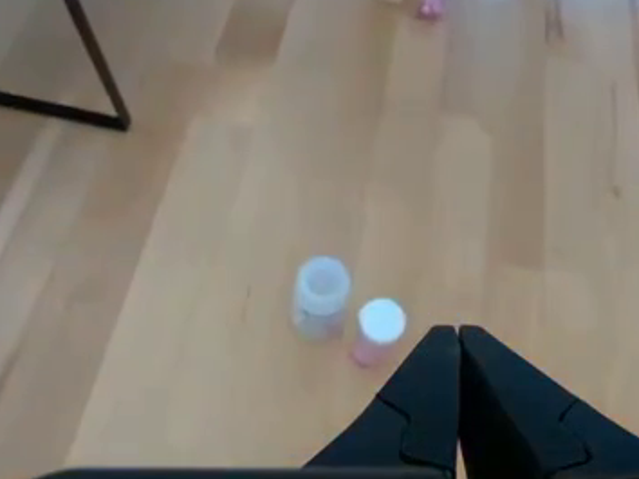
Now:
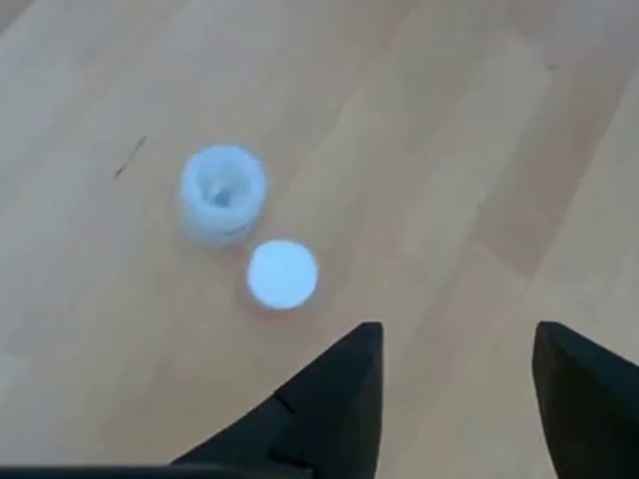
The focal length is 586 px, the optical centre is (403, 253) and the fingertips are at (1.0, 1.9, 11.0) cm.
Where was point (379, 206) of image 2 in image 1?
[419, 259]
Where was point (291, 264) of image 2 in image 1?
[386, 312]
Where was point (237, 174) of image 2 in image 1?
[328, 272]
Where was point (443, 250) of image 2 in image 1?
[473, 273]
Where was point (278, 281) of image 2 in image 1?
[382, 325]
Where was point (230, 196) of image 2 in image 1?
[330, 286]
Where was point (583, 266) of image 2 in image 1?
[575, 247]
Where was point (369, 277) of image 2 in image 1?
[433, 308]
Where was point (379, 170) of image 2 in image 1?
[408, 236]
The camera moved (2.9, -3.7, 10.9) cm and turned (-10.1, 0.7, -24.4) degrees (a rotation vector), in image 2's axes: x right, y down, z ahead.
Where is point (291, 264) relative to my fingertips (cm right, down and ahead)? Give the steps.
Match in image 1: (386, 312)
Lens distortion: small
Without the rotation = (386, 312) rotated by (10.1, -0.7, 24.4) degrees = (378, 198)
Parallax in x = 378 - 291 = 87 px
Pixels from centre = 378 - 403 = -25 px
Depth = (focal length * move right - pixels from centre * move ahead) / parallax = (586 * 2.9 - (-25) * 10.9) / 87 = (1699.4 - (-272.5)) / 87 = 1971.9 / 87 = 22.7 cm
Right of the camera = (x - centre x) * depth / focal length = (291 - 403) * 22.7 / 586 = -4.3 cm
Down from the camera = (y - centre y) * depth / focal length = (264 - 253) * 22.7 / 586 = 0.4 cm
Offset = (right, down, depth) - fingertips = (-4.3, 0.4, 22.7) - (1.0, 1.9, 11.0) = (-5.3, -1.5, 11.7) cm
Is that point where the fingertips would close? no
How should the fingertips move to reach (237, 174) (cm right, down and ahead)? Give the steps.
Match in image 1: (328, 272)
Lens distortion: small
Without the rotation = (328, 272) rotated by (10.1, -0.7, 24.4) degrees = (341, 136)
Parallax in x = 341 - 237 = 104 px
Pixels from centre = 341 - 403 = -62 px
Depth = (focal length * move right - pixels from centre * move ahead) / parallax = (586 * 2.9 - (-62) * 10.9) / 104 = (1699.4 - (-675.8)) / 104 = 2375.2 / 104 = 22.8 cm
Right of the camera = (x - centre x) * depth / focal length = (237 - 403) * 22.8 / 586 = -6.5 cm
Down from the camera = (y - centre y) * depth / focal length = (174 - 253) * 22.8 / 586 = -3.1 cm
Offset = (right, down, depth) - fingertips = (-6.5, -3.1, 22.8) - (1.0, 1.9, 11.0) = (-7.5, -5.0, 11.8) cm
Is that point where the fingertips would close? no
